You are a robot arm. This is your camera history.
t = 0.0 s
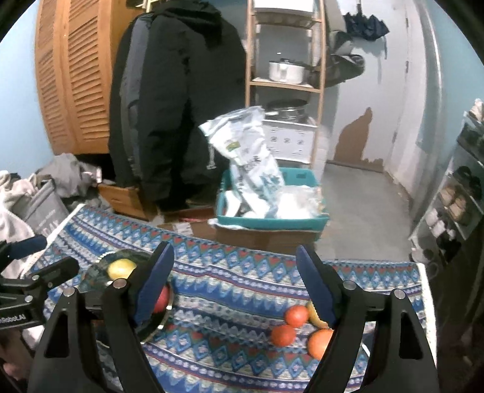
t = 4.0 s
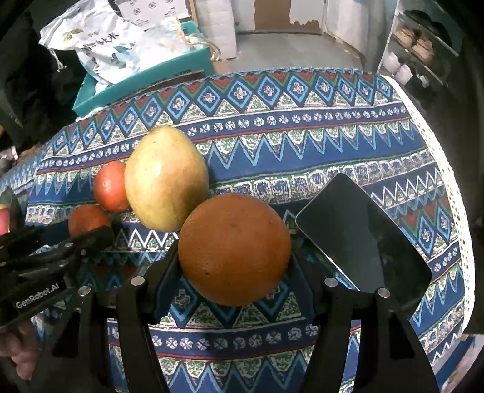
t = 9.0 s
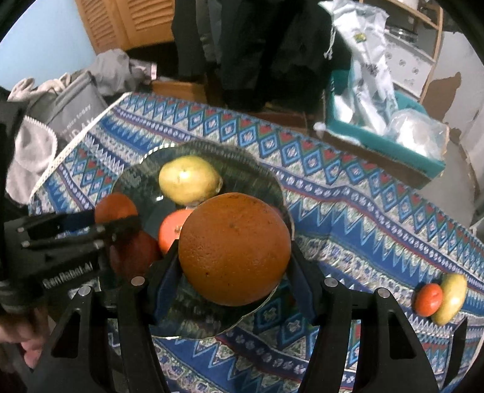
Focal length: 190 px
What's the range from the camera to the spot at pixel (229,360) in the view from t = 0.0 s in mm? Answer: About 247 millimeters.
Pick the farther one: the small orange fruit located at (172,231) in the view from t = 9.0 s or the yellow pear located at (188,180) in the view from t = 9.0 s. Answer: The farther one is the yellow pear.
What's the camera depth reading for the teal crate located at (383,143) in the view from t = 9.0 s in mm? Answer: I'd say 321 millimeters.
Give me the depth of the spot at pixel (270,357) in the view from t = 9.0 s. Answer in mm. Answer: Looks like 135 millimeters.
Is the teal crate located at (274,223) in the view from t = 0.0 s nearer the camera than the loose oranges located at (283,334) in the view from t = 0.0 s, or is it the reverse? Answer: The loose oranges is the nearer one.
